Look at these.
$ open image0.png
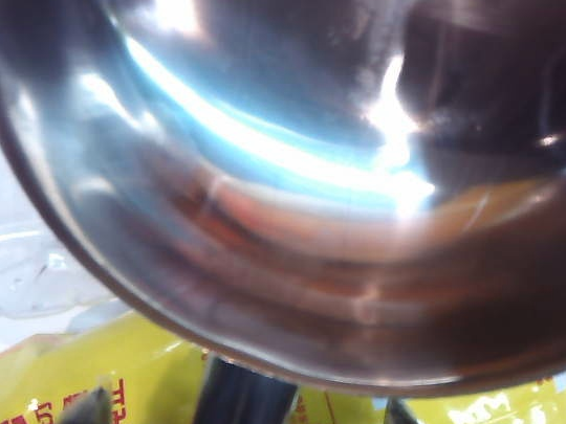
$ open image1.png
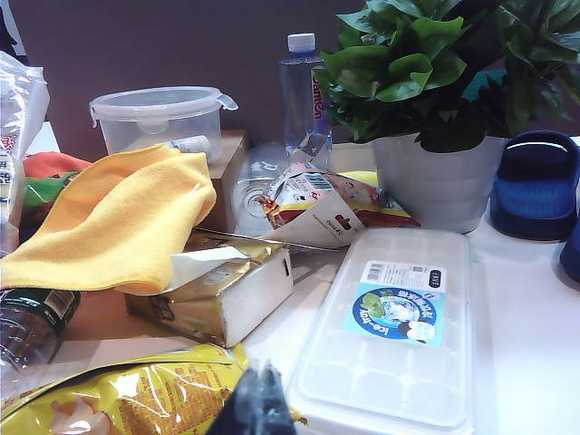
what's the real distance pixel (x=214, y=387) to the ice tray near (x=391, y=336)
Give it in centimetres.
13.0 cm
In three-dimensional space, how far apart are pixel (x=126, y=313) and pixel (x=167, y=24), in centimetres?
46.2 cm
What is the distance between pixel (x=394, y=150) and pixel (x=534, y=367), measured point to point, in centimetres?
23.9 cm
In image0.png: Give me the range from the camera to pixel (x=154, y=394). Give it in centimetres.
12.7 cm
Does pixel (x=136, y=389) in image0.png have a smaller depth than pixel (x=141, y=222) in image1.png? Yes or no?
yes
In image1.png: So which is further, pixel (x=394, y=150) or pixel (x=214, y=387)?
pixel (x=394, y=150)
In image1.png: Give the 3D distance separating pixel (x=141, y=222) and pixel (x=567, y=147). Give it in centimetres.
53.8 cm
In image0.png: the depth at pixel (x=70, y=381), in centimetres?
13.4 cm
